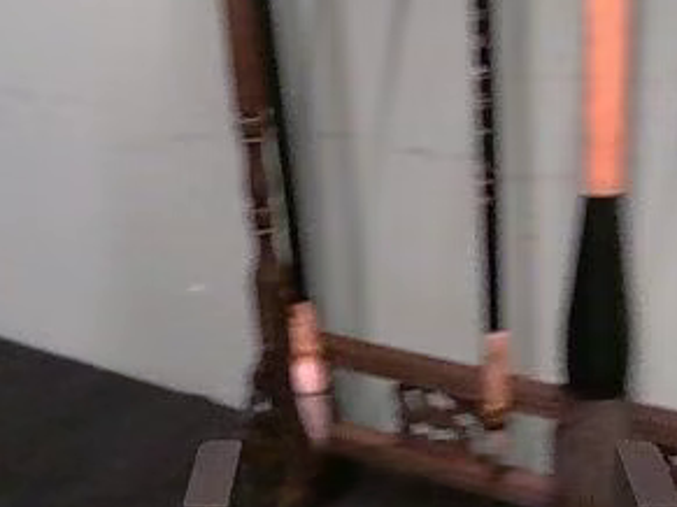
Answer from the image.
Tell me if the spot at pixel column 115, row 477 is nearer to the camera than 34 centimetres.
no
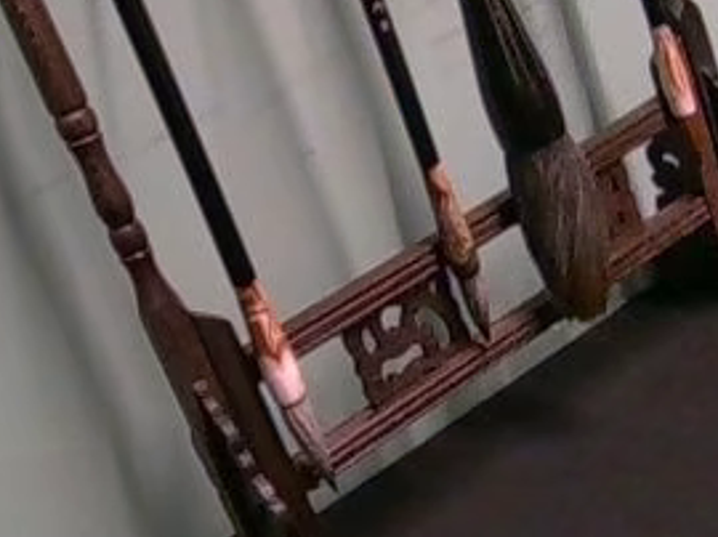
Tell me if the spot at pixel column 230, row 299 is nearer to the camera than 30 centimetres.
no
